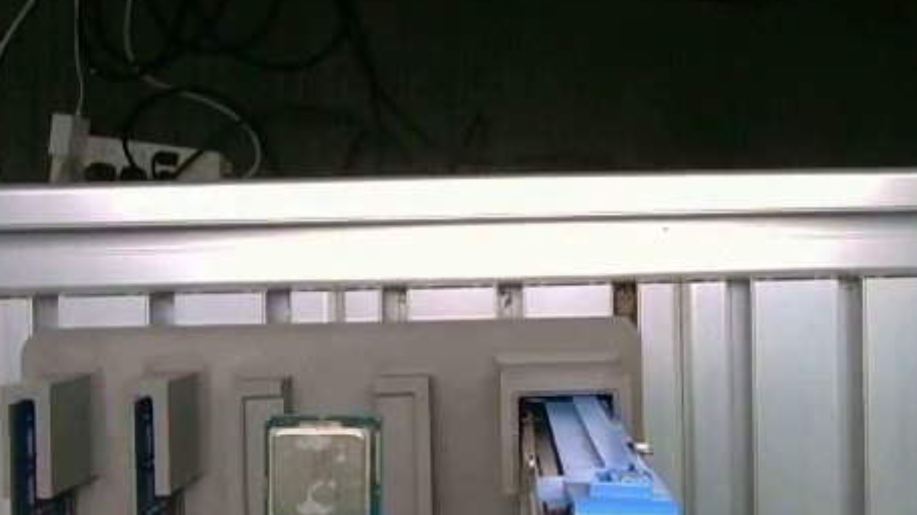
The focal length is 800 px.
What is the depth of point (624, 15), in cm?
111.6
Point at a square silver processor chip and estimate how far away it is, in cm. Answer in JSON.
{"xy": [322, 485], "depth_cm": 25.4}
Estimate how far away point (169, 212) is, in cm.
27.1
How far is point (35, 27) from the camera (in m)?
1.100
